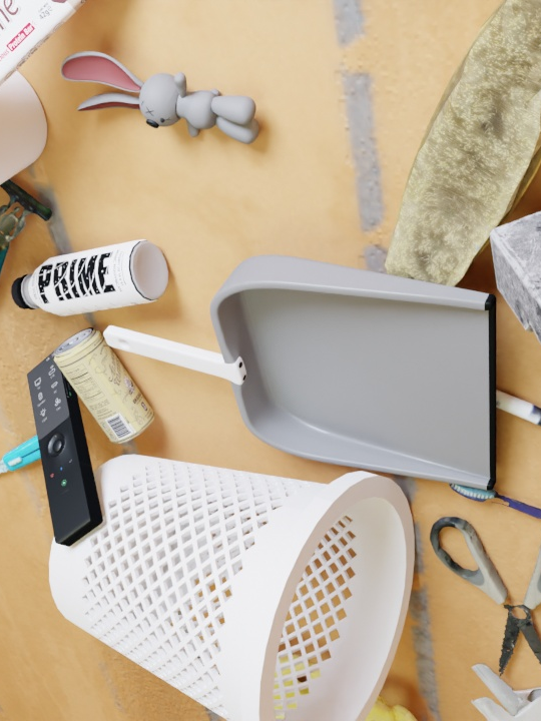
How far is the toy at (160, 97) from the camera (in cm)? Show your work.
Edge pixels: (62, 76), (257, 122)
Physical size ≈ 11.3 cm
Size in the image = sqrt((257 - 62)^2 + (122 - 76)^2) = 200 px
Focal length ≈ 920 px
Distance from the camera = focal length * physical size / size in the image = 920 * 11.3 / 200 = 52.0 cm
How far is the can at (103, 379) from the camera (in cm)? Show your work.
Edge pixels: (70, 337), (139, 435)
Physical size ≈ 8.7 cm
Size in the image = sqrt((139 - 70)^2 + (435 - 337)^2) = 120 px
Distance from the camera = focal length * physical size / size in the image = 920 * 8.7 / 120 = 66.7 cm
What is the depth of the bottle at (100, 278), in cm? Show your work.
Edge pixels: (11, 297), (168, 266)
Physical size ≈ 10.6 cm
Size in the image = sqrt((168 - 11)^2 + (297 - 266)^2) = 160 px
Distance from the camera = focal length * physical size / size in the image = 920 * 10.6 / 160 = 61.0 cm
